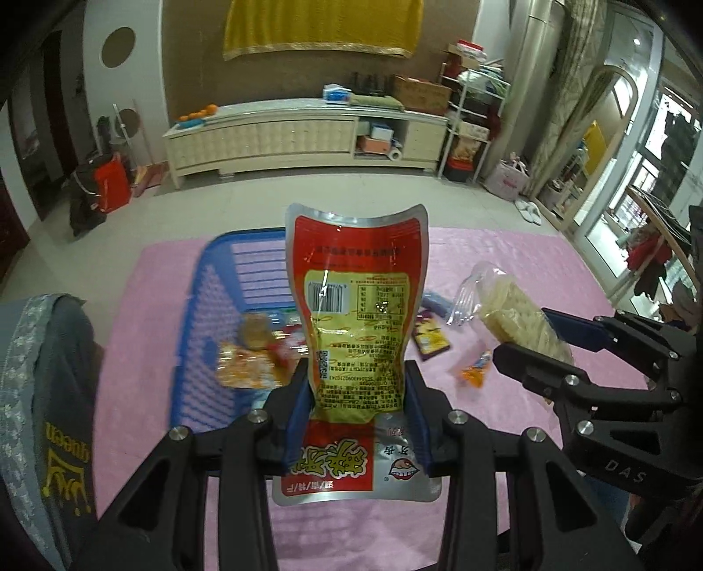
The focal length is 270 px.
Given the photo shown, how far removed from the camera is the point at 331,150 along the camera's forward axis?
1.416 metres

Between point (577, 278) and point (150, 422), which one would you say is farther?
point (577, 278)

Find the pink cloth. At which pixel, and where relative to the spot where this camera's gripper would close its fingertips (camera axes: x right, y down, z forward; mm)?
(145,307), offset (-354, -14, 224)

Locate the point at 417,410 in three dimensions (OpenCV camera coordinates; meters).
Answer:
(0.021, 0.038, 0.083)

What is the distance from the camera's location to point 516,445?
6.2 centimetres

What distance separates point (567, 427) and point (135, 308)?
537mm

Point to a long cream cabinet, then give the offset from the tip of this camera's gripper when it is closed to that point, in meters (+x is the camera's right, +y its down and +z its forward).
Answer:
(286, 136), offset (-0.382, -0.918, 1.147)

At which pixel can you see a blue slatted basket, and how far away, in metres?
[211, 307], 0.284 metres

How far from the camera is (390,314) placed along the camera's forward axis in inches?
4.22

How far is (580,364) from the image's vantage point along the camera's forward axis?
1.240 ft

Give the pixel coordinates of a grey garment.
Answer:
(44, 373)

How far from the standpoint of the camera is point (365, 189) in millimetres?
1425

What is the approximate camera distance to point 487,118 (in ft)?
4.231

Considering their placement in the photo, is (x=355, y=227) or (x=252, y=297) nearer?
(x=355, y=227)

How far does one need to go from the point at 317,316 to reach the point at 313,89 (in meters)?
1.836

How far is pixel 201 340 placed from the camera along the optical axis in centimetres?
24.8

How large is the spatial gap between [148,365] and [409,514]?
0.401 m

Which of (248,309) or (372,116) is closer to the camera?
(248,309)

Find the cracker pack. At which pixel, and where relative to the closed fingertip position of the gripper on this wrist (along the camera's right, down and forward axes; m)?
(514, 307), offset (0.087, -0.028, -0.002)

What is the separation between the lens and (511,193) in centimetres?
160.0

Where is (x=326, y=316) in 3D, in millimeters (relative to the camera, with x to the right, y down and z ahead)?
(-11, 8, 107)

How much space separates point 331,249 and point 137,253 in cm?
137.2
